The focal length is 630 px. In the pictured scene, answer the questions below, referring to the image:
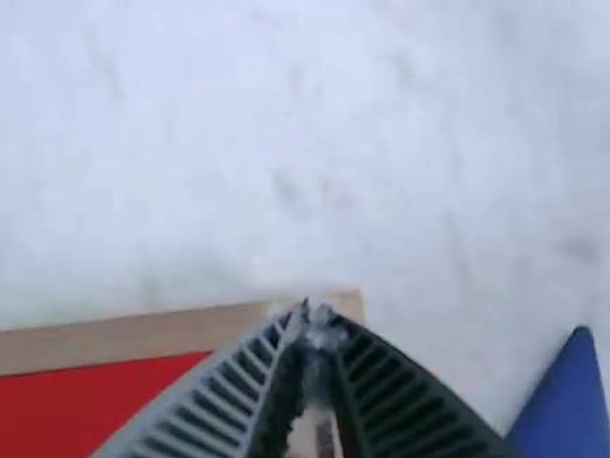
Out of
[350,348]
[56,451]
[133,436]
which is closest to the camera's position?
[133,436]

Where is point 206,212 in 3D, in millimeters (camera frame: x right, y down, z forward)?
(-24, -4, 153)

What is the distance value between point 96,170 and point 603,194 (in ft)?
0.41

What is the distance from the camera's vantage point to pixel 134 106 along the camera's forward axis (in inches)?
6.09

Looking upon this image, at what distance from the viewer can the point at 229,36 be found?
6.16 inches

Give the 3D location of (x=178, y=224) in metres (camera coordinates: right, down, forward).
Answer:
(-0.030, -0.001, 0.153)

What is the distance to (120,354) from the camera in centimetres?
14.2

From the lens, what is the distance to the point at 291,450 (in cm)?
14.6

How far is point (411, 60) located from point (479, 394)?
0.08m

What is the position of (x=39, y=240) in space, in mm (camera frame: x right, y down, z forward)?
(-62, 3, 152)

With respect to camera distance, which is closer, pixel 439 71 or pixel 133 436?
pixel 133 436

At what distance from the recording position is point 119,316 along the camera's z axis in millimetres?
150

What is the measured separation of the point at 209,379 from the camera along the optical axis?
0.10 m

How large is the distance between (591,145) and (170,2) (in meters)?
0.11

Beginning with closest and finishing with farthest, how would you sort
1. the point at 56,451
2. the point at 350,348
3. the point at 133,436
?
1. the point at 133,436
2. the point at 350,348
3. the point at 56,451

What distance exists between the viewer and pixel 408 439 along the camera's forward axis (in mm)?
93

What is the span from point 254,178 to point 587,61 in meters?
0.09

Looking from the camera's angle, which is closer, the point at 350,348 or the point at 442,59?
the point at 350,348

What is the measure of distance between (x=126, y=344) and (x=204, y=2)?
84 millimetres

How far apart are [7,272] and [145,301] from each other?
0.03 meters

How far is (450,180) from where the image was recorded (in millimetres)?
155

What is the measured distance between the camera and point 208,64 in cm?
15.6
